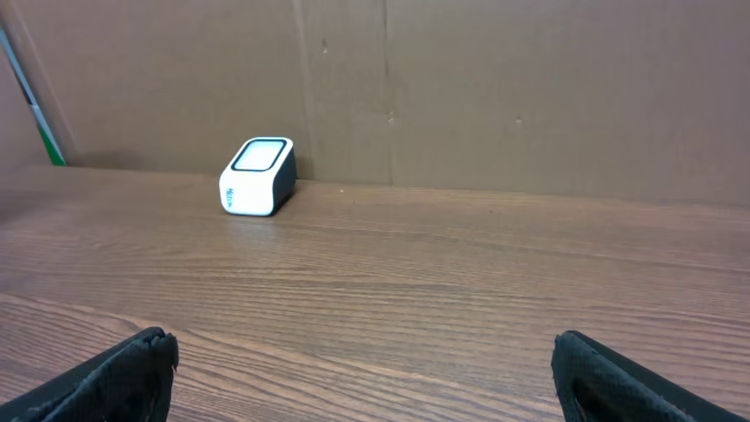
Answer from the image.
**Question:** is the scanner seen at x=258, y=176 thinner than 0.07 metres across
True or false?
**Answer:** false

